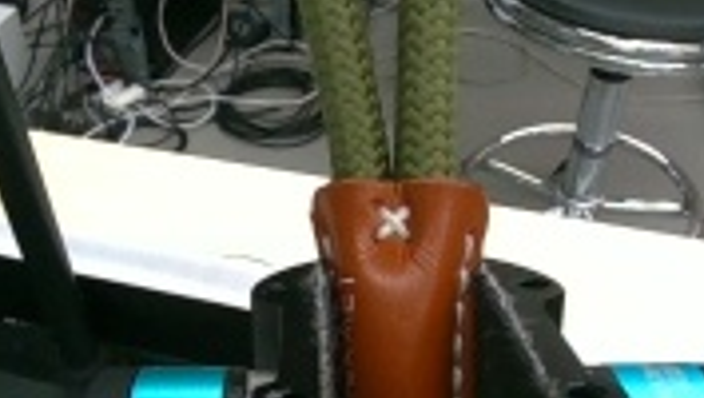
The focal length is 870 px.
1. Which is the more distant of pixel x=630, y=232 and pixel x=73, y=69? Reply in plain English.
pixel x=73, y=69
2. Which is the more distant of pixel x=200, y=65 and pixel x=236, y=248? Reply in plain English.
pixel x=200, y=65
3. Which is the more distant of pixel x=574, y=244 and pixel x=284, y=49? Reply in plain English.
pixel x=284, y=49
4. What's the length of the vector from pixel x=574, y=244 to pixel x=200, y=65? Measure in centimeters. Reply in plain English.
~149 cm
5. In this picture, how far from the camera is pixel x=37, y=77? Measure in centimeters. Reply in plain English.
160 cm.
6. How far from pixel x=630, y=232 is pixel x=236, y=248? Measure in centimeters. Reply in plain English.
They're about 16 cm apart.
